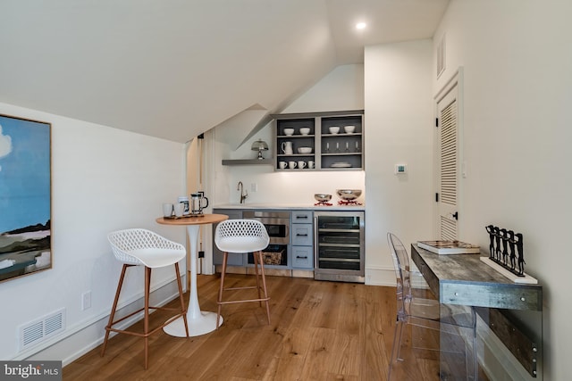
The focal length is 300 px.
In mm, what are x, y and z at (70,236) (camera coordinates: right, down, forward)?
(-1463, 315, 2041)

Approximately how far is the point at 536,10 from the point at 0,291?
3.05 metres

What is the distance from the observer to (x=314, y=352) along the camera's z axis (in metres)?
2.18

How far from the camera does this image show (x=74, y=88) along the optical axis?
185cm

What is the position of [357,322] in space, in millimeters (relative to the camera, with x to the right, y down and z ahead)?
(627, 1168, 2658)

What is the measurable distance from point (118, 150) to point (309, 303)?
89.9 inches

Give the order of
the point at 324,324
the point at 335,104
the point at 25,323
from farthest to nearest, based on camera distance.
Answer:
the point at 335,104 → the point at 324,324 → the point at 25,323

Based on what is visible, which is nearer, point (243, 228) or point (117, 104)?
point (117, 104)

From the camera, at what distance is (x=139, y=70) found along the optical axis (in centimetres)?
200

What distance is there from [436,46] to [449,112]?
969 mm

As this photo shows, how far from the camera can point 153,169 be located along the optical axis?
285cm

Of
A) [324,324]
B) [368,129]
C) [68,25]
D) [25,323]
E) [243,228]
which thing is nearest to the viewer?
[68,25]

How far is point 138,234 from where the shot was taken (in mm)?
2471

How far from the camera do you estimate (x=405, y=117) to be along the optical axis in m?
3.59

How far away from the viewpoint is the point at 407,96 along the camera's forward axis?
11.7 ft

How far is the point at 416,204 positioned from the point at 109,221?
3.16 metres

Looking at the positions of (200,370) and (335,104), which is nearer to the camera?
(200,370)

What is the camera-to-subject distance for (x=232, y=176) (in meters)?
4.72

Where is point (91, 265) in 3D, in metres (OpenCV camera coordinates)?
(-1.42, 0.55, 2.21)

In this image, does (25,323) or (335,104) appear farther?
(335,104)

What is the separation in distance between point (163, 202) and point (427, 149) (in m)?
2.99

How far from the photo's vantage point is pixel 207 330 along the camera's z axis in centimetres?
250

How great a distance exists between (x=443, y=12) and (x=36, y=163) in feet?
11.9
